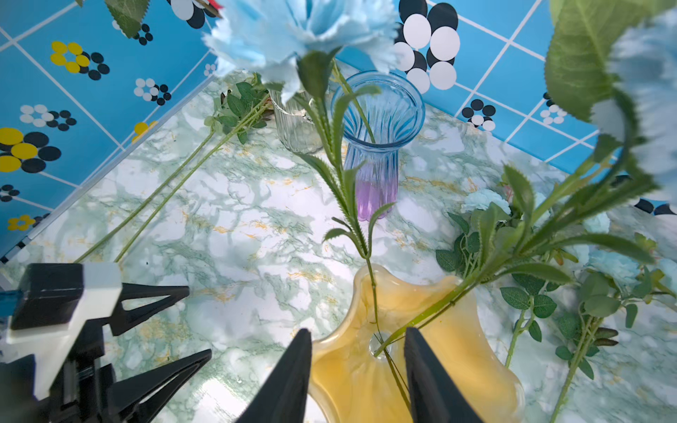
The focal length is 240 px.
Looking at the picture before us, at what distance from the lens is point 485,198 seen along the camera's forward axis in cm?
40.4

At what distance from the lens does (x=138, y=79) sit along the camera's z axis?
1.619 ft

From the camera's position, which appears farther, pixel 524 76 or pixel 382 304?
pixel 524 76

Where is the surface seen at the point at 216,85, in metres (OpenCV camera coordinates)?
(-0.316, -0.264, 0.551)

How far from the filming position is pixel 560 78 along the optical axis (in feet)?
0.41

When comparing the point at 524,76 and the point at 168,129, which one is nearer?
the point at 524,76

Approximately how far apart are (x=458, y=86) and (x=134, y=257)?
0.66 metres

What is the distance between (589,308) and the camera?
1.192 ft

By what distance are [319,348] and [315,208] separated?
29.5cm

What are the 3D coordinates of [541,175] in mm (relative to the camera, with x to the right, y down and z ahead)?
(388, -59, 484)

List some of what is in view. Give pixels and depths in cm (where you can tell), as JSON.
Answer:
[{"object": "table", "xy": [237, 226], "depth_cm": 42.5}, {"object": "purple vase", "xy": [377, 154]}, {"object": "yellow vase", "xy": [476, 329], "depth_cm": 18.0}]

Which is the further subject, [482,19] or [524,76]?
[524,76]

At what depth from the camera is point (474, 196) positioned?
0.41 meters

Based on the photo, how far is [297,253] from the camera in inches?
16.21

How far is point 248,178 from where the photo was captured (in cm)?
46.3

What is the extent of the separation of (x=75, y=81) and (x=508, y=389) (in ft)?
2.37

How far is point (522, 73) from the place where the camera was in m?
0.40

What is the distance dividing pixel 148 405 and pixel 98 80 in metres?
0.53
